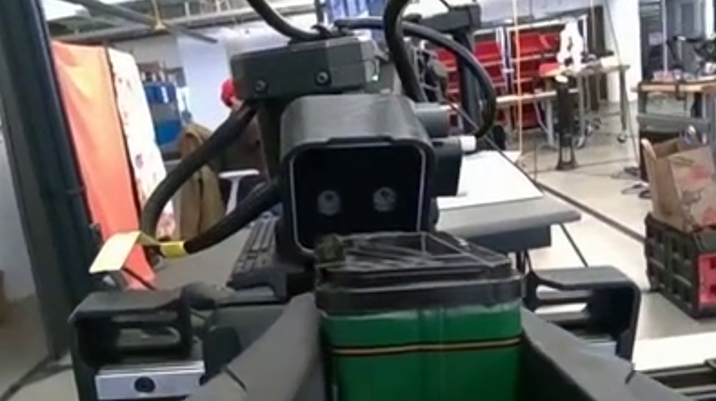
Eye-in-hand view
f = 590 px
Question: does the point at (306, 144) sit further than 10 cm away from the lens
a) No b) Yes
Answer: b

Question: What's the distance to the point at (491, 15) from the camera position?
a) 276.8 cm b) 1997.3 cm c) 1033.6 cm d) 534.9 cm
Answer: d

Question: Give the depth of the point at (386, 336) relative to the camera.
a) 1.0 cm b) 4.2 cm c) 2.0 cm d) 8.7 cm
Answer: d

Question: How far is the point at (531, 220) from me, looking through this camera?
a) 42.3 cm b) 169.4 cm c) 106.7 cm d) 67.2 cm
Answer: c

